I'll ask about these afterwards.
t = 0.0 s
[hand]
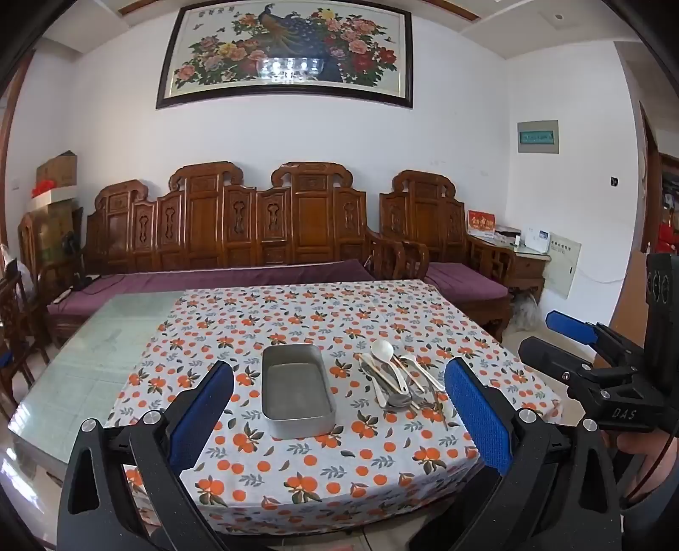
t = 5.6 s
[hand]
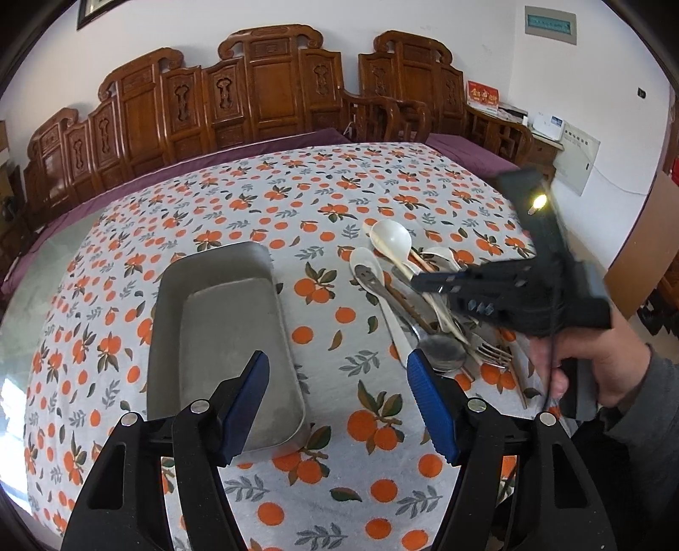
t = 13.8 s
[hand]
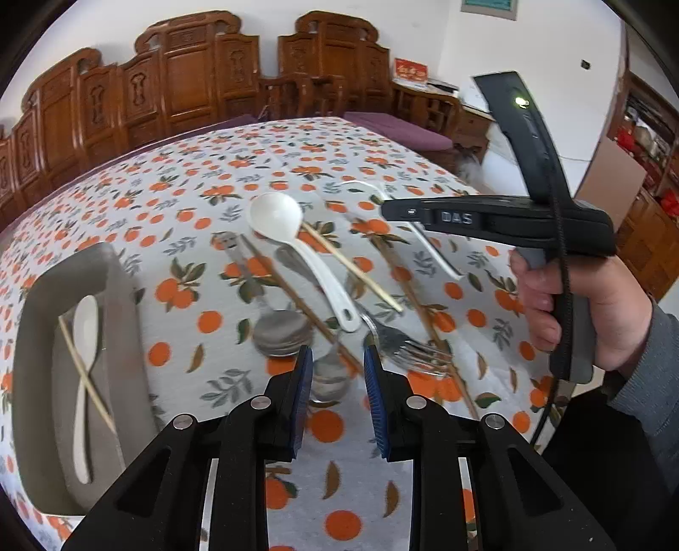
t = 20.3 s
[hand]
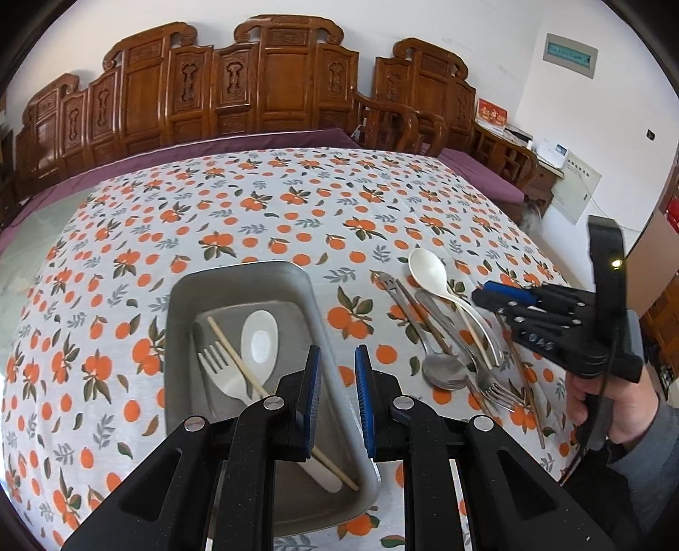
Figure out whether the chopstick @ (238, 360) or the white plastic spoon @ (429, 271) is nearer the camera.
The chopstick.
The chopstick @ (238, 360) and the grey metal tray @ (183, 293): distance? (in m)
0.08 m.
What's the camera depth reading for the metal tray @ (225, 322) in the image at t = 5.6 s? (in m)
0.26 m.
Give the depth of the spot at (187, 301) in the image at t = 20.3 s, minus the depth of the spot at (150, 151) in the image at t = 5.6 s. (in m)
-0.72 m.
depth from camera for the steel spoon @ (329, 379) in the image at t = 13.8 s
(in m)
0.16 m.
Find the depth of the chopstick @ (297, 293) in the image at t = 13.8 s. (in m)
0.21 m.
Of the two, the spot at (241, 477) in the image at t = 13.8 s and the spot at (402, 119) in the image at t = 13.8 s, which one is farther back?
The spot at (402, 119) in the image at t = 13.8 s.
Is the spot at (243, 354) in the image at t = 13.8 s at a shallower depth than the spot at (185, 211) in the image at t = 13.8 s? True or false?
True.
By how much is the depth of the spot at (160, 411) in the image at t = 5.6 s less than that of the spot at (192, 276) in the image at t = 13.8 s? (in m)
0.06 m.
